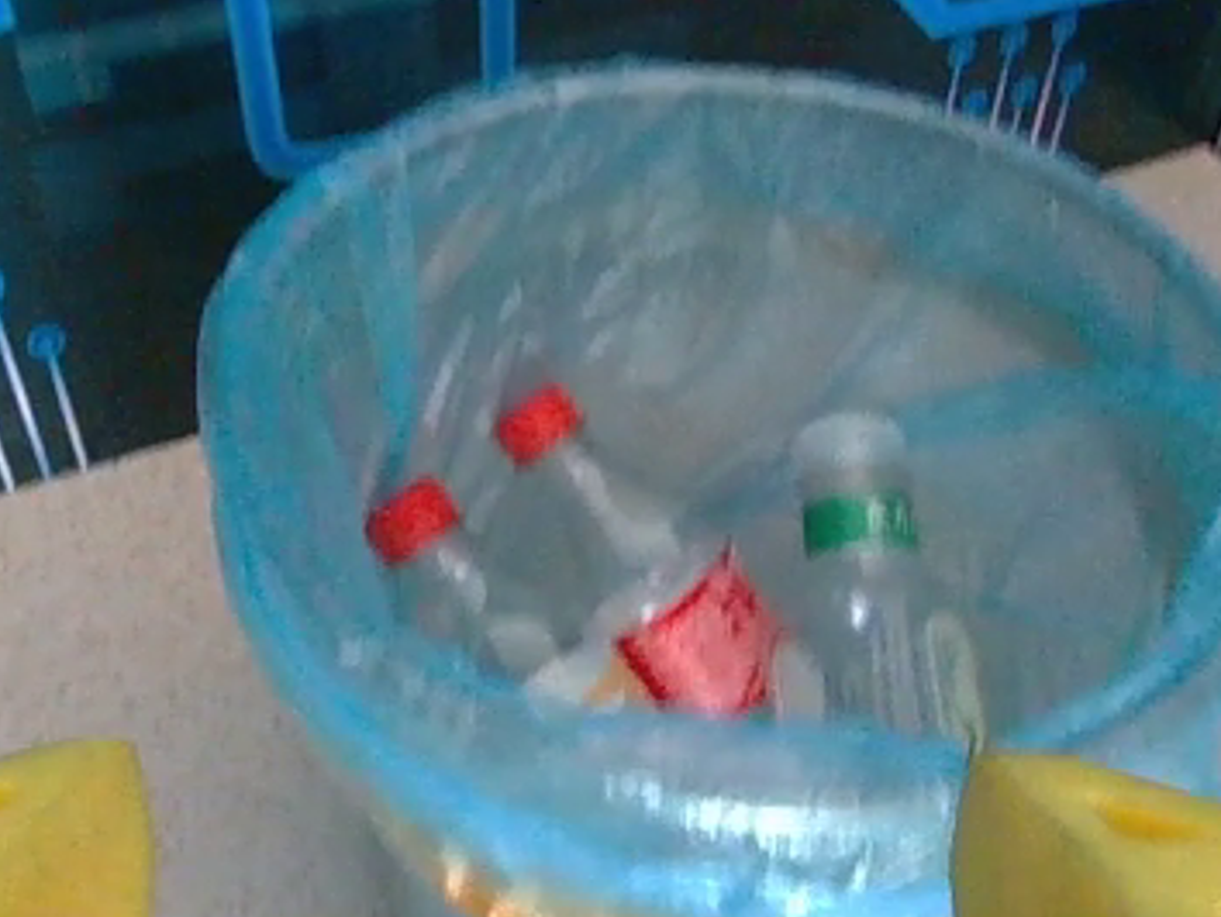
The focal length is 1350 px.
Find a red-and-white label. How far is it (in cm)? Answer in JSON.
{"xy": [701, 653], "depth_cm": 45.4}
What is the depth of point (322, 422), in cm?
37.8
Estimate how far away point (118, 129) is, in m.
0.584
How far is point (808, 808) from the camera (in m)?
0.247
